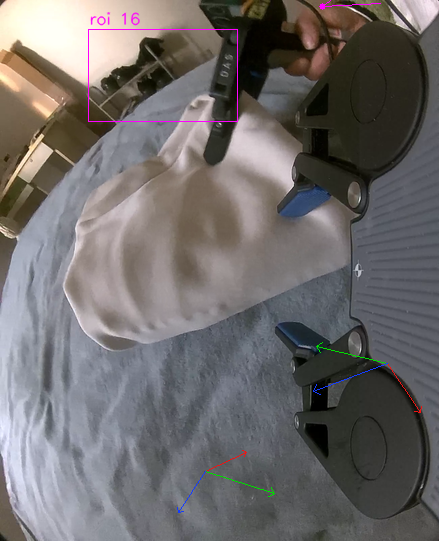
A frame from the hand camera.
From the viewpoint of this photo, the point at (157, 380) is 226 millimeters away.
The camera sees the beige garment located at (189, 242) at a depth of 173 millimeters.
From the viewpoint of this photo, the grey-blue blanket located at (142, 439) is 202 millimeters away.
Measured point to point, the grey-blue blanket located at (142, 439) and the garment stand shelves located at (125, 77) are 1579 millimeters apart.
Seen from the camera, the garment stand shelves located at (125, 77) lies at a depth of 1045 millimeters.
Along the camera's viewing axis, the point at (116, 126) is 669 millimeters out.
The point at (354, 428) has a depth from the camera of 55 millimeters.
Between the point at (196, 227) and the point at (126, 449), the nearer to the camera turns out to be the point at (196, 227).
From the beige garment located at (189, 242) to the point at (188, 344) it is 105 millimeters.
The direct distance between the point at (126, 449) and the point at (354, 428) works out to 253 millimeters.
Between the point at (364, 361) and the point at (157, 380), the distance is 212 millimeters.
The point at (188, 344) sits 228 millimeters from the camera.
